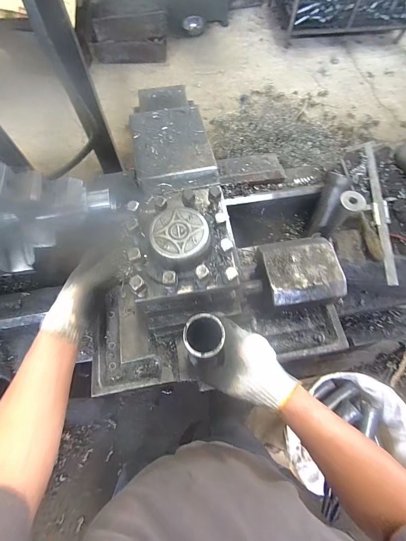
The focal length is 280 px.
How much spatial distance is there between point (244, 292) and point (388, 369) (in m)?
1.197

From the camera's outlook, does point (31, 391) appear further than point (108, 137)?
No

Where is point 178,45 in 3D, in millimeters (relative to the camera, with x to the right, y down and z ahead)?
(-204, -1858, 2193)

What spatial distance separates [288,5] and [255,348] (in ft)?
8.973

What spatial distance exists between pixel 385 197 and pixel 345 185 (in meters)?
0.092

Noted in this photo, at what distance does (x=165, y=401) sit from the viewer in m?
1.314

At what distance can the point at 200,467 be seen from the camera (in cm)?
36.5

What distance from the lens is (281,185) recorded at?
2.329ft

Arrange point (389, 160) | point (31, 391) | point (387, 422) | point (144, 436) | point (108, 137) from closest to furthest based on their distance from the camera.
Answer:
point (31, 391)
point (389, 160)
point (387, 422)
point (108, 137)
point (144, 436)

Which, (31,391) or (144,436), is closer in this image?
(31,391)

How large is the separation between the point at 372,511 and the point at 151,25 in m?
2.655

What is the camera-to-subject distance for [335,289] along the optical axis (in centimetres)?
48.9

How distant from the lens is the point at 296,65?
2.056m

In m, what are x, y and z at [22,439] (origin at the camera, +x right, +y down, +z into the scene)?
(-0.207, 0.192, 0.350)

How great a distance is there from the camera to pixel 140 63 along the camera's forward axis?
210.8cm

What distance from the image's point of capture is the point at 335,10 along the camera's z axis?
1.972 metres

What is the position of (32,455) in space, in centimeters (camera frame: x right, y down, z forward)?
(-19.7, 21.2, 35.4)

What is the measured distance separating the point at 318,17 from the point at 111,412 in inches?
115.72

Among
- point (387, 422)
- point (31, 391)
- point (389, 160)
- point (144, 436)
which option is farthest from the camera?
point (144, 436)

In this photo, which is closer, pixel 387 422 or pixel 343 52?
pixel 387 422

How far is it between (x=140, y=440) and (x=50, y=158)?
1999 millimetres

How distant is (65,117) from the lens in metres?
2.037

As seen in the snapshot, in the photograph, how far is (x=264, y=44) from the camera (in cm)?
214.8
